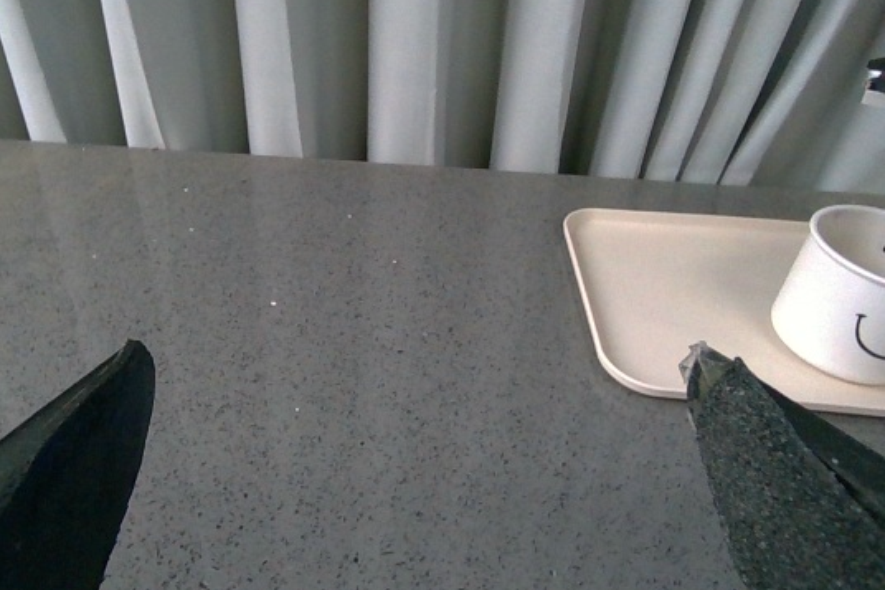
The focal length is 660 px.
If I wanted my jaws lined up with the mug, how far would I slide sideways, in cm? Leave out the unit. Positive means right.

27.8

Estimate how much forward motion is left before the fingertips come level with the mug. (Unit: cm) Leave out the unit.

23.9

